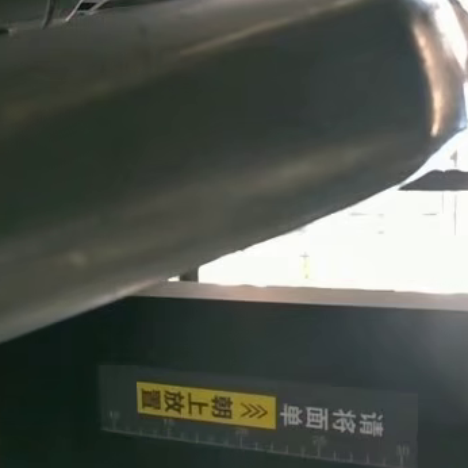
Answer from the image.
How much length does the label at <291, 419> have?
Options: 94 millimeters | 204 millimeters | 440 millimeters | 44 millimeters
204 millimeters
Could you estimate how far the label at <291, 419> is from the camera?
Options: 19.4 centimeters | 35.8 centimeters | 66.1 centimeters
35.8 centimeters
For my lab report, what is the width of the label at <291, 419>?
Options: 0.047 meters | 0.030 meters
0.047 meters
